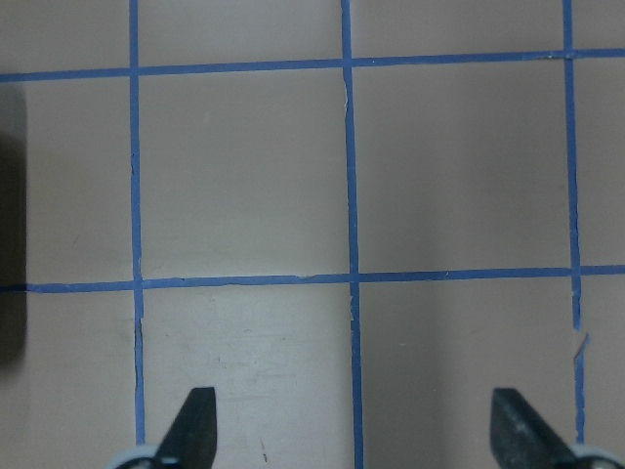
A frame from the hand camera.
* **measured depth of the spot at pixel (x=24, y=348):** 50.6 cm
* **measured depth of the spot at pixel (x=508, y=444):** 13.2 cm
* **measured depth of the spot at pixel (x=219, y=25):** 50.9 cm
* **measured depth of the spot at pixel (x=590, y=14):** 49.8 cm
